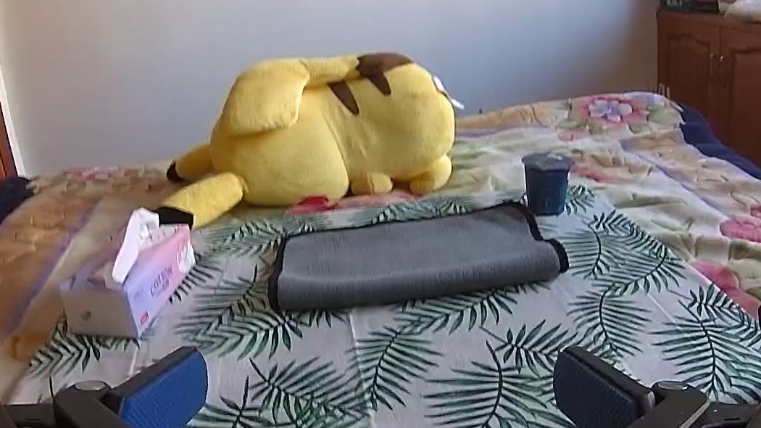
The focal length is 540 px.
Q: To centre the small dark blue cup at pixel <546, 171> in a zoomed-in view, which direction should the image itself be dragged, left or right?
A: left
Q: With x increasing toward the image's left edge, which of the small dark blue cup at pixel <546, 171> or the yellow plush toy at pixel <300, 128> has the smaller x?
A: the small dark blue cup
